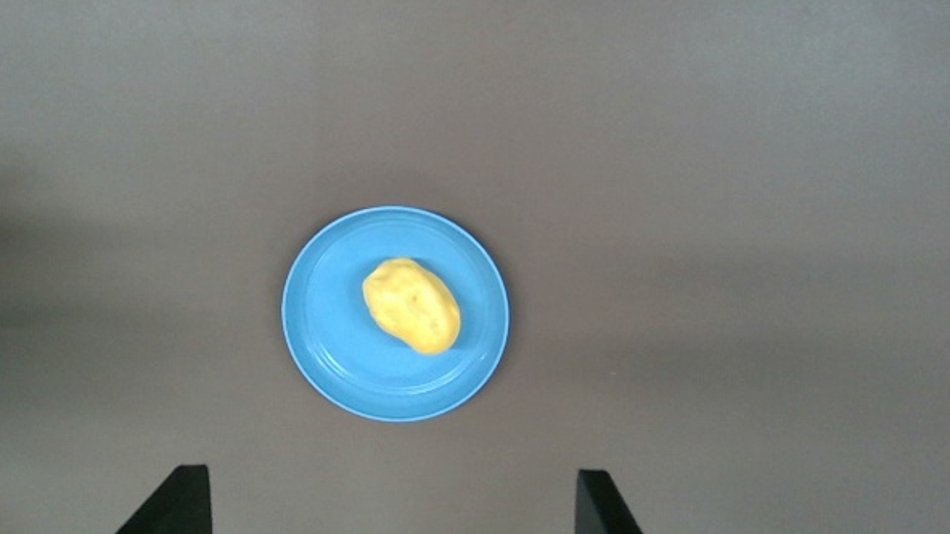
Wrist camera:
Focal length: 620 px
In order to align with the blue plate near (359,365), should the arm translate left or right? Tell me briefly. Easy: left.
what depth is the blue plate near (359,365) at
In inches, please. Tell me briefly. 22.5 in.
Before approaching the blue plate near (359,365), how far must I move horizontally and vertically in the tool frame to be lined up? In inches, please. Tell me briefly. You'd move 2.3 in to the left and 3.4 in down.
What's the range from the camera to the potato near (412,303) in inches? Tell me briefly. The camera is 19.8 in from the potato near (412,303).
